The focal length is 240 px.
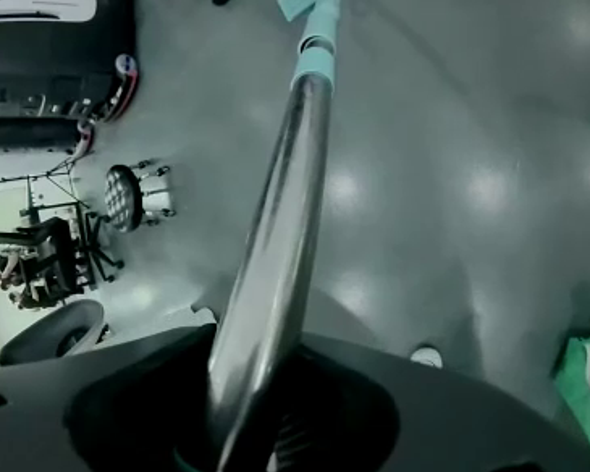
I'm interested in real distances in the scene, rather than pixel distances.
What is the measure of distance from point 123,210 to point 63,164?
1427 mm

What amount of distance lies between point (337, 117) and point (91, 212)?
2.200 metres

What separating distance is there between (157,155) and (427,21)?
123.2cm

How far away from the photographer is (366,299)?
2.564 feet

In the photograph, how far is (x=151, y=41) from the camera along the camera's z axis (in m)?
0.894

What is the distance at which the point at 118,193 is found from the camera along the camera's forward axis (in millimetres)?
952

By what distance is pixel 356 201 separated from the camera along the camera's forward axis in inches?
28.20

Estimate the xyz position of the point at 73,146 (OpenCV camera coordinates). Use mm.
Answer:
(-1833, -725, 1427)

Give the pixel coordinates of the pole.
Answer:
(280,217)

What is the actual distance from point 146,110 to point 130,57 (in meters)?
0.334

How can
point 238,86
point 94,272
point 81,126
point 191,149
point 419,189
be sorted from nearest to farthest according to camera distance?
point 419,189 → point 238,86 → point 191,149 → point 81,126 → point 94,272

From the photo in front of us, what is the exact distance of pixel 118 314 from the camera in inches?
77.82

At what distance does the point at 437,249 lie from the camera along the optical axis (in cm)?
65.2

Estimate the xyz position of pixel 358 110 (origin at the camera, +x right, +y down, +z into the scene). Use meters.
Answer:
(0.189, -0.346, 0.643)

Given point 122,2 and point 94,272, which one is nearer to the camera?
point 122,2

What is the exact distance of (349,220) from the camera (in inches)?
29.16

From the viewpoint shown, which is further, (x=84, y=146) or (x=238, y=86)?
(x=84, y=146)

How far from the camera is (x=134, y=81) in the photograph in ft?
3.144
